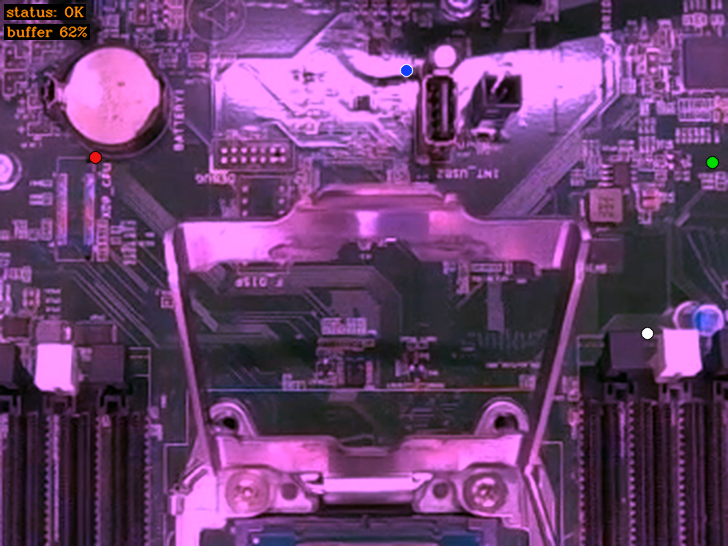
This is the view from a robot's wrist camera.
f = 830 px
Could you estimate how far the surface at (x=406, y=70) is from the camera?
17.4 centimetres.
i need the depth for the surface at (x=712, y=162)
17.5 centimetres.
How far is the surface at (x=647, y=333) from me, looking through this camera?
17.1 centimetres.
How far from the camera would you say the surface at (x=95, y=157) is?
16.9 centimetres.
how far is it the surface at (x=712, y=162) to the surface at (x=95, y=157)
12.7 centimetres.
